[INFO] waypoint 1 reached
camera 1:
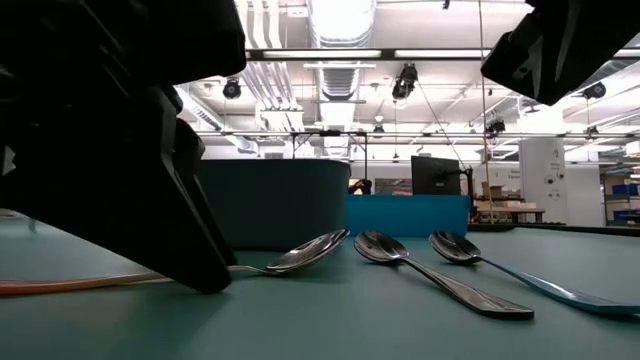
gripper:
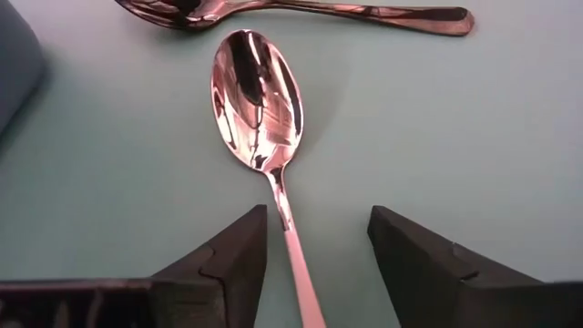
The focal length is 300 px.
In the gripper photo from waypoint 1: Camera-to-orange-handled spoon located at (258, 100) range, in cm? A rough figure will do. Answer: It's 10 centimeters away.
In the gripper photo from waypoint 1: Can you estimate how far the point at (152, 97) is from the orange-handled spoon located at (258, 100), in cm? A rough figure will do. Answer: roughly 5 centimeters
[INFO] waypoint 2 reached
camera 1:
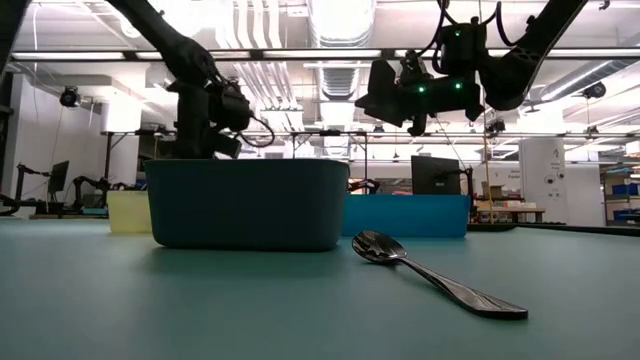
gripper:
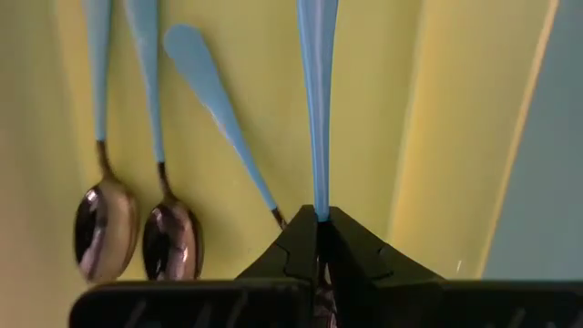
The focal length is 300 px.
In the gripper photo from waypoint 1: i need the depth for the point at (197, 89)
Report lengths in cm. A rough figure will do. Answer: It's roughly 12 centimeters from the lens.
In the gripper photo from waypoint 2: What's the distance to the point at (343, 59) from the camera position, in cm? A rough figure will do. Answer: I'd say 14 centimeters.
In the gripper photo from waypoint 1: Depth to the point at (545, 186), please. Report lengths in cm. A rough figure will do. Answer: The depth is 10 centimeters.
